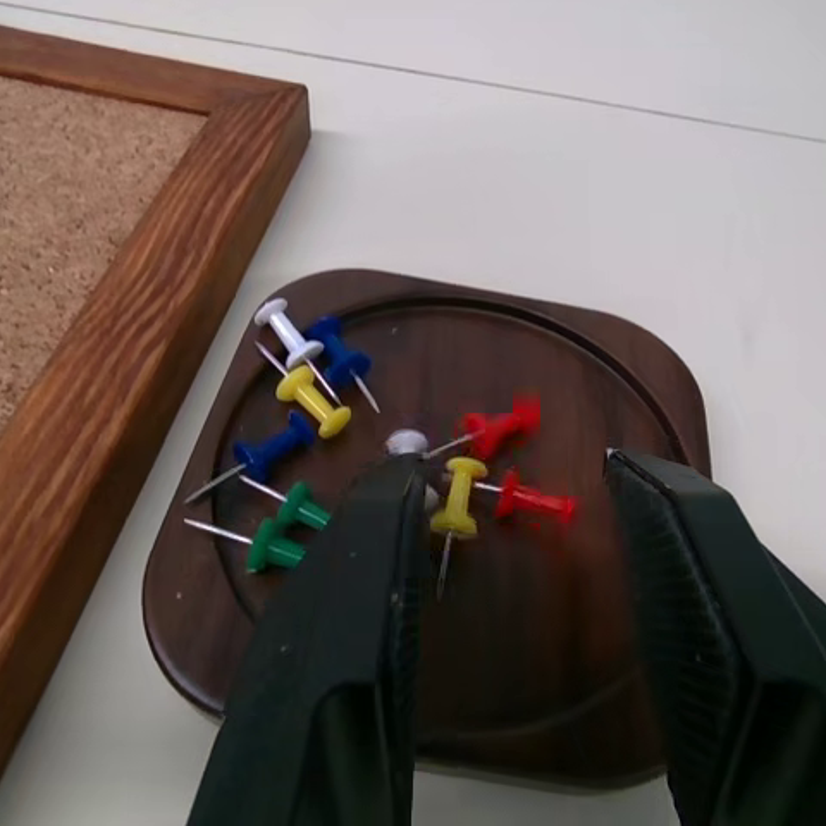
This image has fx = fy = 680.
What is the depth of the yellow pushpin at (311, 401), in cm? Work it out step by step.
Physical size ≈ 1.4 cm
Edges: (286, 376), (339, 429)
Size in pixels = √((339 − 286)² + (429 − 376)²) = 75 px
Distance = focal length × physical size / size in pixels = 680 × 1.4 / 75 = 12.7 cm
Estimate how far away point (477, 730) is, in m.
0.099
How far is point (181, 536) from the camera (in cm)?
10.8
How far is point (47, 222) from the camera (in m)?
0.139
